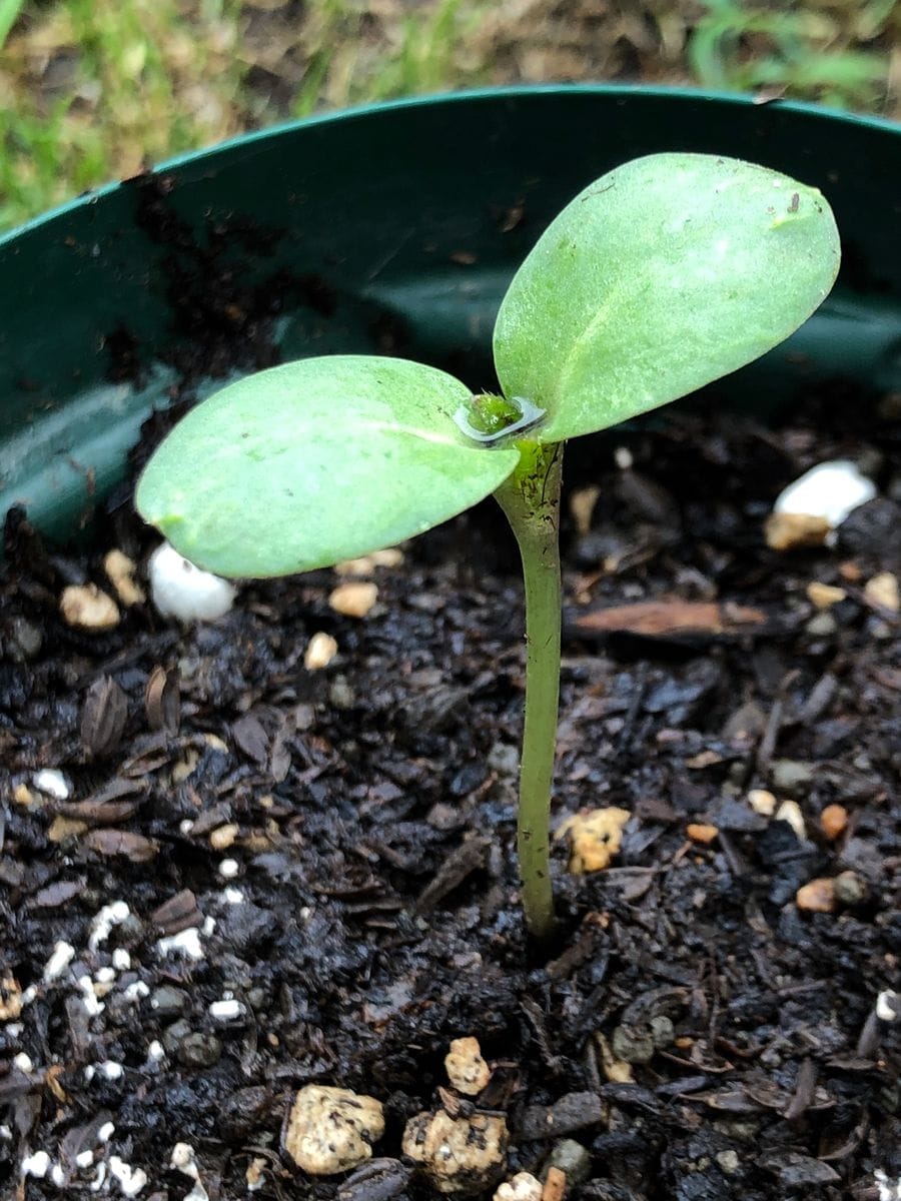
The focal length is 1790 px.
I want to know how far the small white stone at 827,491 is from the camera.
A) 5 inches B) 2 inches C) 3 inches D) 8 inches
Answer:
D
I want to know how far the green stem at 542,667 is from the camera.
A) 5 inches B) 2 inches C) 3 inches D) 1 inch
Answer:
A
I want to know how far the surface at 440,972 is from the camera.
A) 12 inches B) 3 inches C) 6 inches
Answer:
C
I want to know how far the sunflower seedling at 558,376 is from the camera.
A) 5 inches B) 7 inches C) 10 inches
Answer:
A
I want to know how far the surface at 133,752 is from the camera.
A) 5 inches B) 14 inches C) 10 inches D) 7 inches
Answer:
D
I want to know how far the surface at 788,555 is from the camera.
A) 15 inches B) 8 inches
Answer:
B
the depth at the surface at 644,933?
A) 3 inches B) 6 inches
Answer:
B
